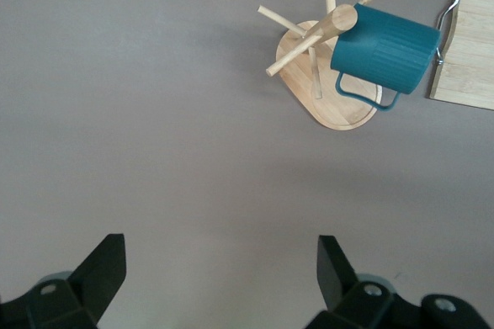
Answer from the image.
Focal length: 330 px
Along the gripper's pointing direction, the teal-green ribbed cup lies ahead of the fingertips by 7.6 inches.
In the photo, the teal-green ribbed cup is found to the right of the gripper.
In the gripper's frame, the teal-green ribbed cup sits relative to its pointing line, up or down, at 5.1 inches up.
